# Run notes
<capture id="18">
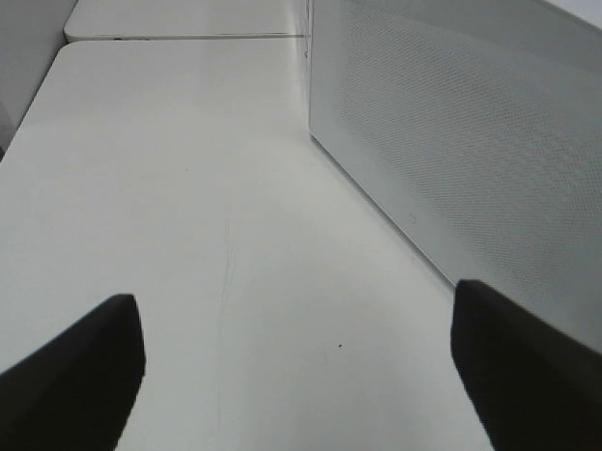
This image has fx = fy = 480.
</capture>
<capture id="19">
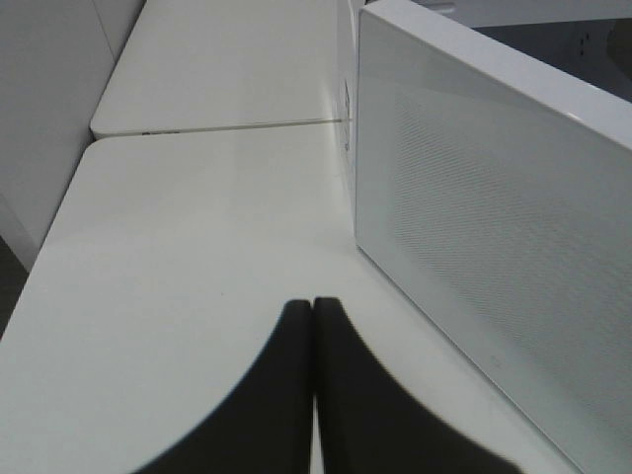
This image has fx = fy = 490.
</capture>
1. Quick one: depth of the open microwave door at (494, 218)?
29.7cm.
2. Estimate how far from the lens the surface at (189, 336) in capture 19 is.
44.1cm.
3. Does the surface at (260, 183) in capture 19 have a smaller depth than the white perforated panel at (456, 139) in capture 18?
No.
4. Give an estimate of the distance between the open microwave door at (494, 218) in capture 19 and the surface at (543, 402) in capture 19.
14.6cm.
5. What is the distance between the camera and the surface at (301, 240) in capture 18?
45.8cm.
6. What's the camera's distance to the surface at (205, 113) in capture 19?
67.7cm.
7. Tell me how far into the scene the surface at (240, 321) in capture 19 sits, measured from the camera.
44.9cm.
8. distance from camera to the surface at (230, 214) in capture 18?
47.8cm.
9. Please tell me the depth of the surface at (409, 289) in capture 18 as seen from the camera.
42.4cm.
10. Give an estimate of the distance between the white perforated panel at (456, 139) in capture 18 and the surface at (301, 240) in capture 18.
17.9cm.
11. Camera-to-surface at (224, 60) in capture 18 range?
65.4cm.
